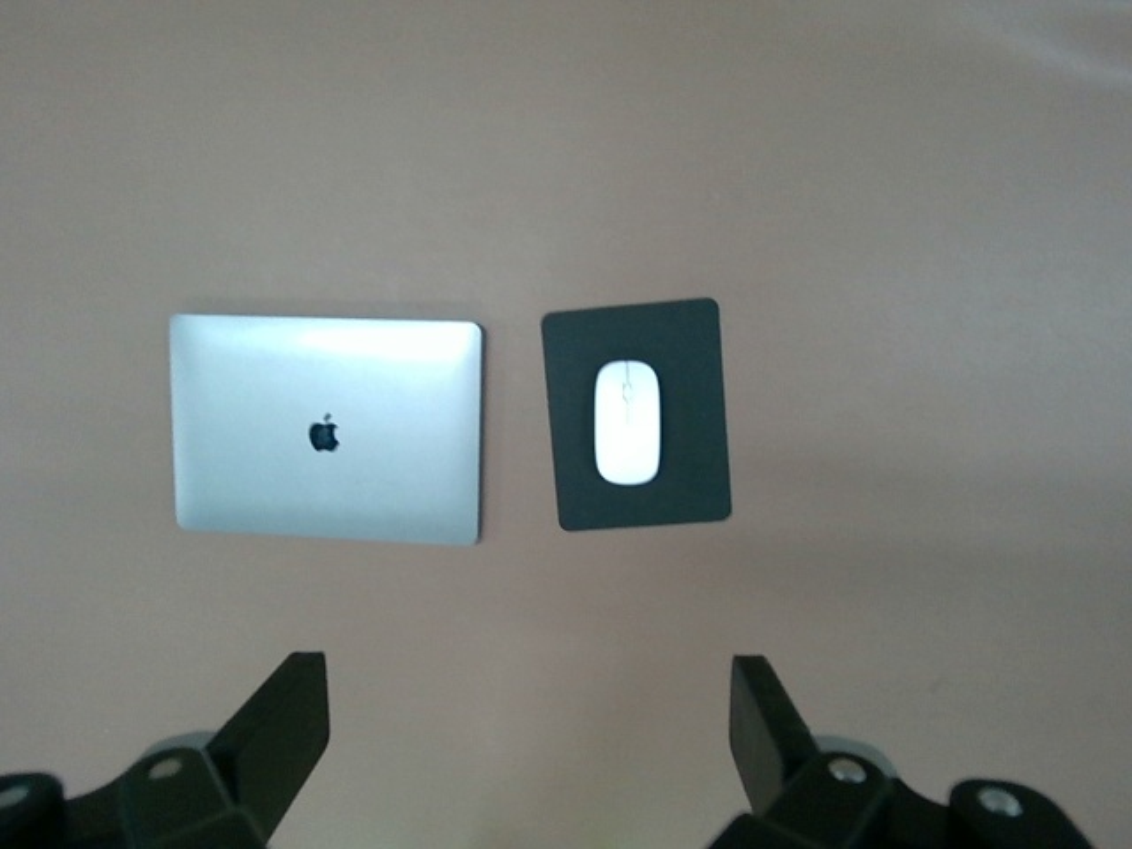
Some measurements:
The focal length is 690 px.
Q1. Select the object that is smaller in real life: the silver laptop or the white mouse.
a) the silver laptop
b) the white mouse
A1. b

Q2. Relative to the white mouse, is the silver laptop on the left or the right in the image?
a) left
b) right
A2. a

